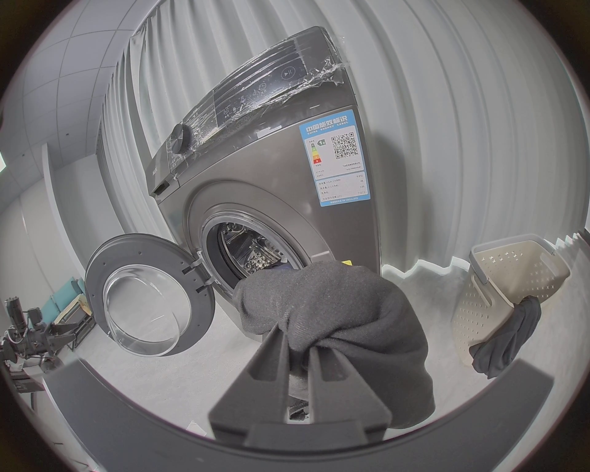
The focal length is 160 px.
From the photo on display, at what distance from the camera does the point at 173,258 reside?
1.303 ft

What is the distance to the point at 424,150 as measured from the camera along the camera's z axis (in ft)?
1.785

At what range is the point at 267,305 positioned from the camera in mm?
85

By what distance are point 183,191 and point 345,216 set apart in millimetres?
360

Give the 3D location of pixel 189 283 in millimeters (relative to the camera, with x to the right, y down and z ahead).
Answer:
(-332, 152, 433)

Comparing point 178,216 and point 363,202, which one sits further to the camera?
point 178,216

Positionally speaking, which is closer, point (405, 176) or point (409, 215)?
point (405, 176)

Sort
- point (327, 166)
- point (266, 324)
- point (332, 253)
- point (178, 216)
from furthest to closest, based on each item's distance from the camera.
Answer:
point (178, 216) > point (332, 253) > point (327, 166) > point (266, 324)

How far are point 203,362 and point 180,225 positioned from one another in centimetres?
73.0

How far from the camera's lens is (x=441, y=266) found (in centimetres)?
68.3

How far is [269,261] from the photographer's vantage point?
738 mm

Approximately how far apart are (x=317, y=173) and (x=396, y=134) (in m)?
0.583

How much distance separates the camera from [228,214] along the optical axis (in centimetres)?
31.0

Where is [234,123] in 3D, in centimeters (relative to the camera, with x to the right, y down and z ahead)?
(-8.9, -16.2, 19.3)

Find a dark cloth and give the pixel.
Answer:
[507,341]

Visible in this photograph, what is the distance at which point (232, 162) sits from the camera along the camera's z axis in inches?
9.25

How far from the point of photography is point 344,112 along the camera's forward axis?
0.149 meters

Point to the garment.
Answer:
(344,313)

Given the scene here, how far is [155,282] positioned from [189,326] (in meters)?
0.196
